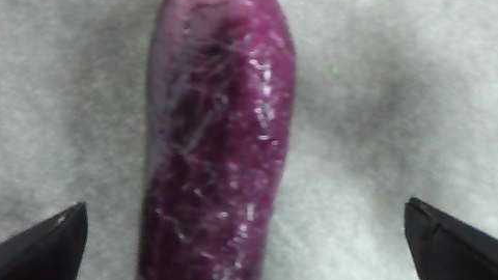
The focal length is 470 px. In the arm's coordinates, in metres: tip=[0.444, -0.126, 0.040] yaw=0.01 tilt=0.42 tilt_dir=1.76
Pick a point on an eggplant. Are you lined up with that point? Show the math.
Eggplant: at (214, 184)
Spot straight below the gripper: (247, 216)
Gap right in the image ≈ -0.007 m
Gap up in the image ≈ 0.010 m
Image right, in the arm's axes = (cos(yaw), sin(yaw)) = (cos(0.01), sin(0.01)) = (1.000, 0.010)
Image up, in the arm's axes = (-sin(yaw), cos(yaw)) = (-0.010, 1.000)
Move = gap right × image right + gap up × image up = -0.007 × (1.000, 0.010) + 0.010 × (-0.010, 1.000) = (-0.007, 0.010) m
Target = tip + move = (0.444, -0.126) + (-0.007, 0.010) = (0.437, -0.116) m
Distance to move = √((-0.007)² + 0.010²) = 0.012 m
Lined up (within 0.02 m)? 0.012 < 0.02, so yes
